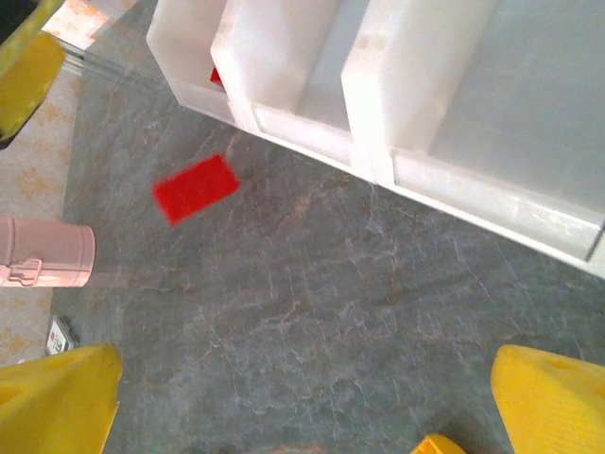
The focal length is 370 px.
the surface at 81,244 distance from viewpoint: 20 inches
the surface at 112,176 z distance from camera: 20 inches
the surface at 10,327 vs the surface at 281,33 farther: the surface at 10,327
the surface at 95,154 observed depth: 23 inches
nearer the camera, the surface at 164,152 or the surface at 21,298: the surface at 164,152
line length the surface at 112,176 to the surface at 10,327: 13 inches
